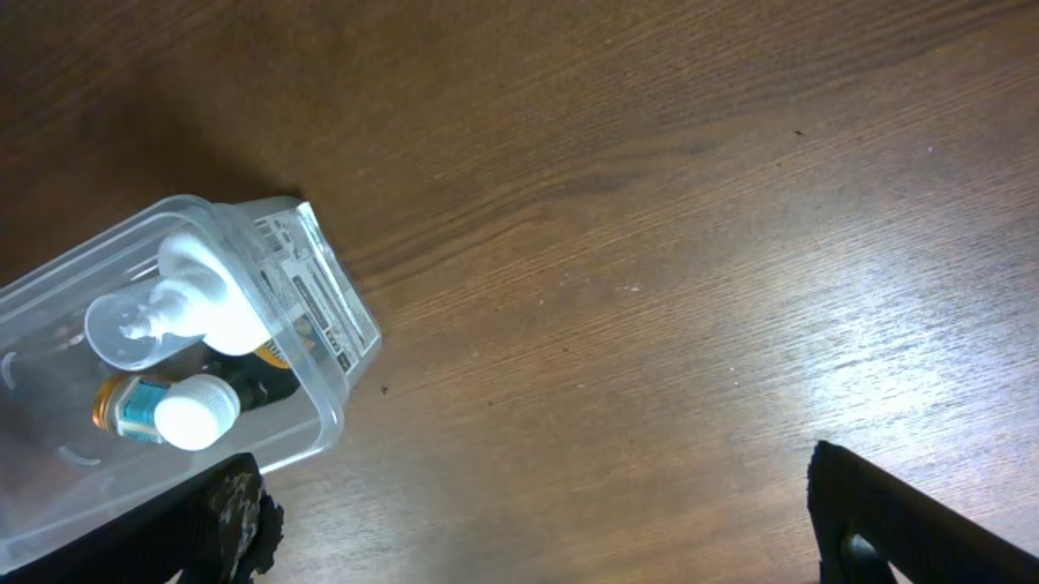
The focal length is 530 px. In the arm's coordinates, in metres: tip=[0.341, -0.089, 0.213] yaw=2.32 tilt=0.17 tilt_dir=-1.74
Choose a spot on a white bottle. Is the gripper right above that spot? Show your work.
White bottle: at (185, 307)
Spot straight below the gripper: (556, 239)
Gap right in the picture ~ -0.143 m
Gap up in the picture ~ -0.007 m
Picture right, in the arm's axes = (cos(yaw), sin(yaw)) = (cos(2.32), sin(2.32)) = (-0.681, 0.732)
Picture up, in the arm's axes = (-sin(yaw), cos(yaw)) = (-0.732, -0.681)
Move = gap right * picture right + gap up * picture up = -0.143 * (-0.681, 0.732) + (-0.007) * (-0.732, -0.681) = (0.103, -0.100) m
New position = tip + move = (0.341, -0.089) + (0.103, -0.100) = (0.444, -0.189) m
Distance to move = sqrt(0.103**2 + (-0.100)**2) = 0.144 m
Lined up (within 0.02 m)? 0.144 >= 0.02, so no
